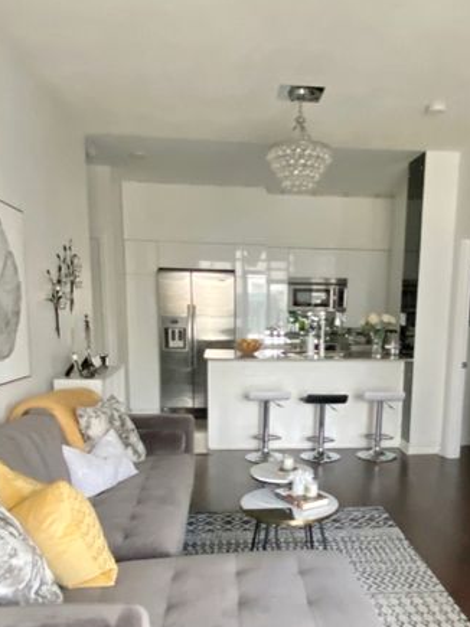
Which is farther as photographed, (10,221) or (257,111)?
(257,111)

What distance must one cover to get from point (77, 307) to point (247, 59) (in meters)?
2.17

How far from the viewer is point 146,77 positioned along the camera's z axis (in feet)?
12.0

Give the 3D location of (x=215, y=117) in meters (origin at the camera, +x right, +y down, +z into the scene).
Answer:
(-0.10, -1.32, 4.35)

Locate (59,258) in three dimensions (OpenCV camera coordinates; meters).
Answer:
(-1.16, -0.32, 4.15)

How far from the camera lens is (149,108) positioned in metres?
4.26

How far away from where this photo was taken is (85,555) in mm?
1825

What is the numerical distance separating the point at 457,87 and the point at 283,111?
116 cm

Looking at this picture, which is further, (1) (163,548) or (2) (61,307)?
(2) (61,307)

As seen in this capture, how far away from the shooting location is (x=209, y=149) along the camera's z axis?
525 cm

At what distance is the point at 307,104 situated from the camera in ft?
13.0

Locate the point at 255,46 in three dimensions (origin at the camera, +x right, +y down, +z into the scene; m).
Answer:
(0.13, -1.29, 3.14)

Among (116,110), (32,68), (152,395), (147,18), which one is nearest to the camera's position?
(147,18)

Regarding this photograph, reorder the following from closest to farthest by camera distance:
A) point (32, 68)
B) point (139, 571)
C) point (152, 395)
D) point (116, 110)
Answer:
point (139, 571) < point (32, 68) < point (116, 110) < point (152, 395)

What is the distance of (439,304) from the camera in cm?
504

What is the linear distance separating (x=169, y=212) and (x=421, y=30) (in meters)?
4.34

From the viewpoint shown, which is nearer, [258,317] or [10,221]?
[10,221]

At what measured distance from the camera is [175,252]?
6.90 m

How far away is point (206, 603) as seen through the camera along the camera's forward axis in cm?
167

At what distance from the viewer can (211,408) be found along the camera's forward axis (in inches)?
204

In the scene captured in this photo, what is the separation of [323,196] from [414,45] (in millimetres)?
3937

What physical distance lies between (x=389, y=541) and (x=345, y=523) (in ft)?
1.12

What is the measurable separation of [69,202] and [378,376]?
294cm
